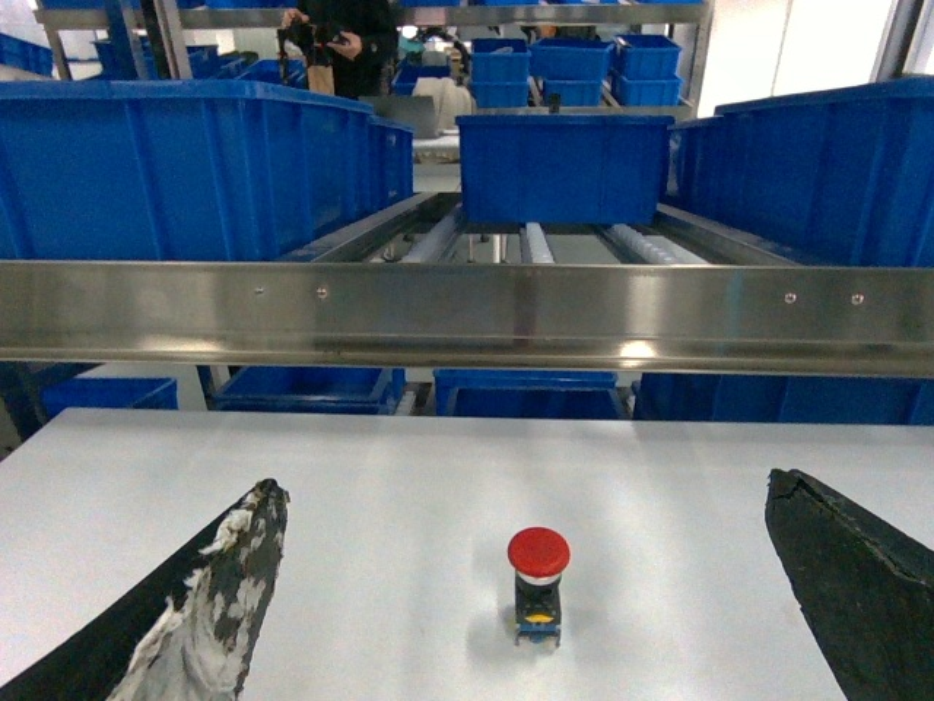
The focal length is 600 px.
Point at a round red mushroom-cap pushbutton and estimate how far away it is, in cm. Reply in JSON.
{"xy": [540, 554], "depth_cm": 36.1}
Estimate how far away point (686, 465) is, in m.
0.550
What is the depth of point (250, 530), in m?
0.087
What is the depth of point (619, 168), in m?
0.925
